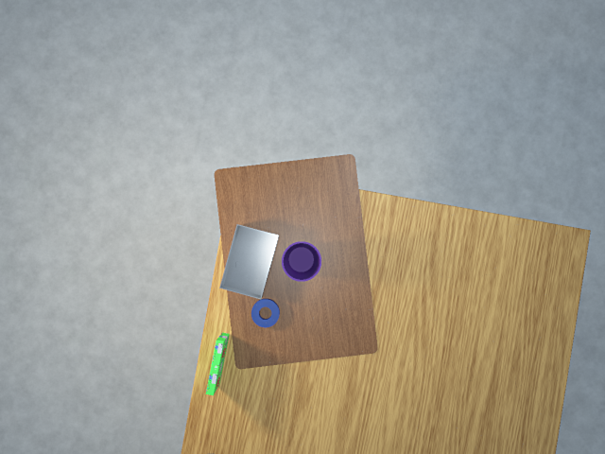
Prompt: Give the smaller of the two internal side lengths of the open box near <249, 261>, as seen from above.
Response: Roughly 10.0 centimeters.

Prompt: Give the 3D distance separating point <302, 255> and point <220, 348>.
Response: Roughly 29.8 centimeters.

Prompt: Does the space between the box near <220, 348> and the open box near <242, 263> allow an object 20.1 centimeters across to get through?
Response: No.

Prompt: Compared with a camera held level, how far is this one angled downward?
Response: Roughly 88 degrees.

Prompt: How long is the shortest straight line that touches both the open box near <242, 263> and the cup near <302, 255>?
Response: Roughly 2.7 centimeters.

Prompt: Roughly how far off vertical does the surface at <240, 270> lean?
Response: Roughly 90 degrees.

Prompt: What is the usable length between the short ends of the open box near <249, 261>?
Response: Roughly 15.6 centimeters.

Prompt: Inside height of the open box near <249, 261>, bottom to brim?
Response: Roughly 4.8 centimeters.

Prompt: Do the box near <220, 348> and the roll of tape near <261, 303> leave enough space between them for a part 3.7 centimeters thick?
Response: Yes.

